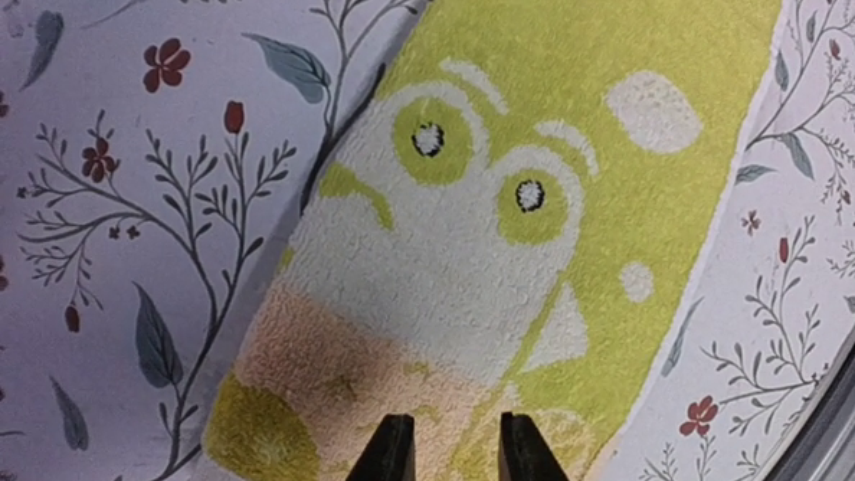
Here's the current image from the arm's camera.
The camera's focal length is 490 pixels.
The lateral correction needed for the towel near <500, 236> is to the right.
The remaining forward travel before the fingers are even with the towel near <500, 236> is 60 mm.
